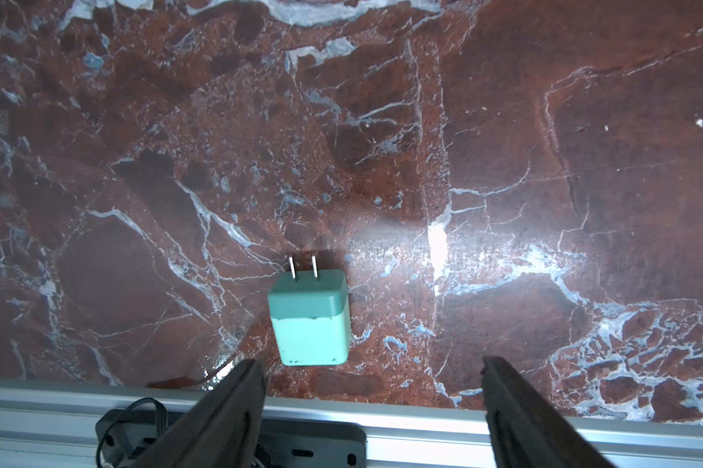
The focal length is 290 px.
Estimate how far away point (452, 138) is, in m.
0.153
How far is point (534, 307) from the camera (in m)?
0.175
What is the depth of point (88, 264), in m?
0.188
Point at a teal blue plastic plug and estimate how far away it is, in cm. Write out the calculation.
Position in the image: (309, 303)
Opposite edges: (270, 314), (348, 308)
Span in the image = sqrt((348 - 270)**2 + (314 - 308)**2) = 78 px
Physical span ~ 4.2 cm
Depth = focal length * physical span / span in the image = 290 * 4.2 / 78 = 15.6 cm
